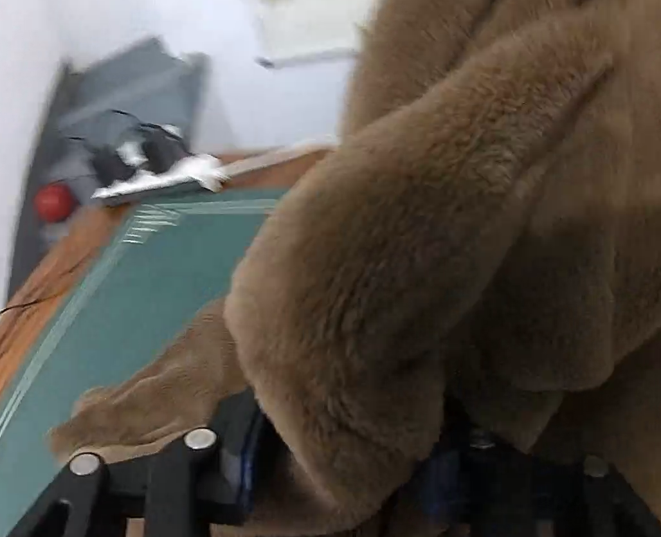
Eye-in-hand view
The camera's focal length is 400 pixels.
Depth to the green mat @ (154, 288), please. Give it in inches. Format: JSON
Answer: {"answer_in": 17.5}
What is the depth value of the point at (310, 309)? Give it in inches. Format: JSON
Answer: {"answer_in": 2.5}
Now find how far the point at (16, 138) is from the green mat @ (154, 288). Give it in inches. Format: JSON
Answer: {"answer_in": 70.0}
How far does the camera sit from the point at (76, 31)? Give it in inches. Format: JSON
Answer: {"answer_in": 58.3}
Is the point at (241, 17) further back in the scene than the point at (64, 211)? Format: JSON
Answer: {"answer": false}
